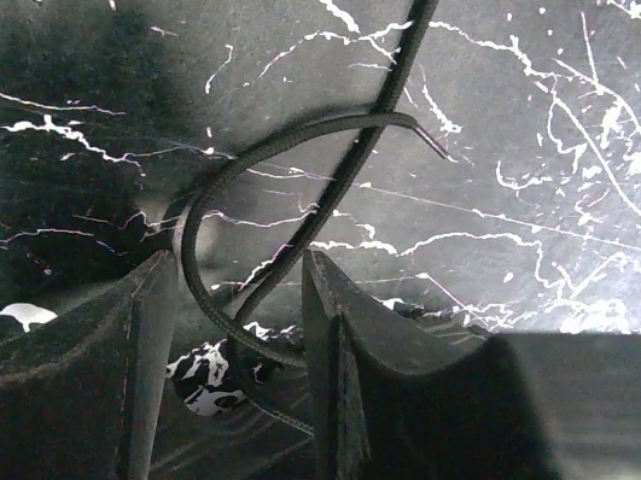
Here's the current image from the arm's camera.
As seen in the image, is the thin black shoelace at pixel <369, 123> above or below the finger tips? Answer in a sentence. The thin black shoelace at pixel <369, 123> appears above the finger tips in the image.
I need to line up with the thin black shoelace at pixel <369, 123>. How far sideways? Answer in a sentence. Laterally, the thin black shoelace at pixel <369, 123> lies away from the gripper tips by 0.041 meters to the right.
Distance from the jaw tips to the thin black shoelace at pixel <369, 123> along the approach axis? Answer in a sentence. Counting only the direction the gripper points, the thin black shoelace at pixel <369, 123> is ahead of the jaw tips by 0.035 meters.
